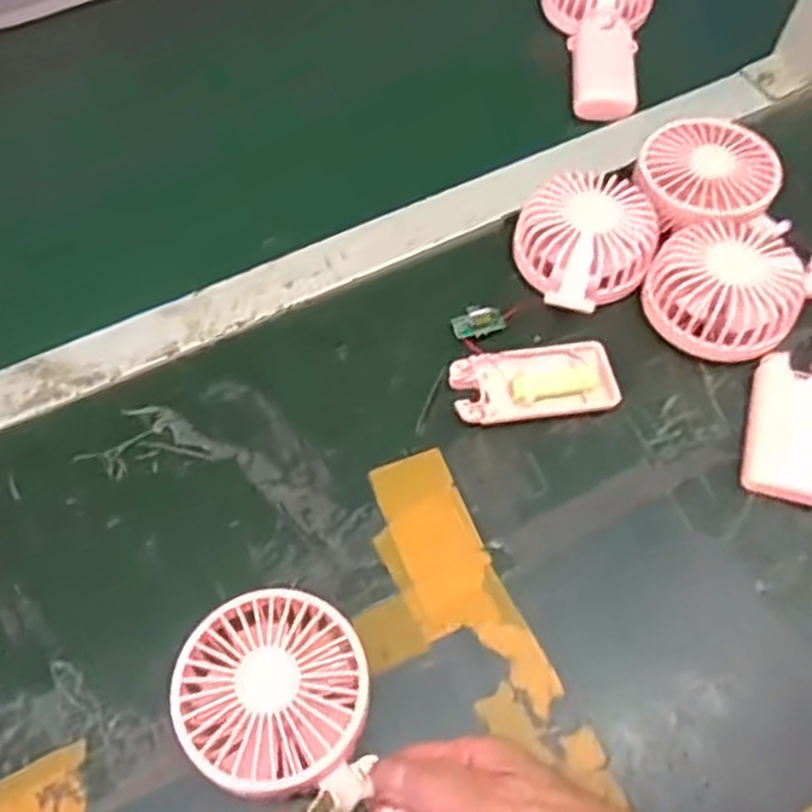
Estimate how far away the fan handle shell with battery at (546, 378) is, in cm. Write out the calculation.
Edges: (453, 402), (617, 382)
True span ≈ 10.0 cm
Span in pixels = √((617 − 453)² + (402 − 382)²) = 165 px
Focal length ≈ 810 px
Depth = focal length × true span / span in pixels = 810 × 10.0 / 165 = 49.1 cm
